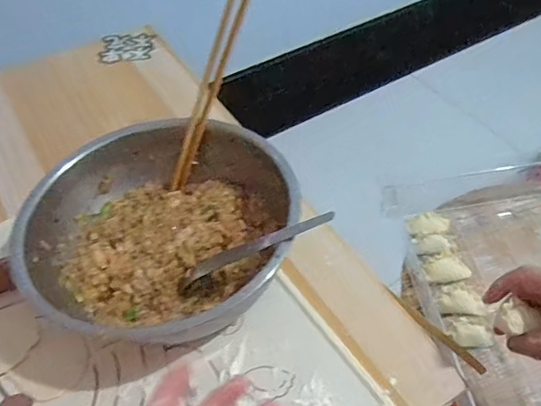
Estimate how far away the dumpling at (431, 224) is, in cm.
58.4
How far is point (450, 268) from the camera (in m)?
0.539
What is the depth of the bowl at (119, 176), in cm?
43.1
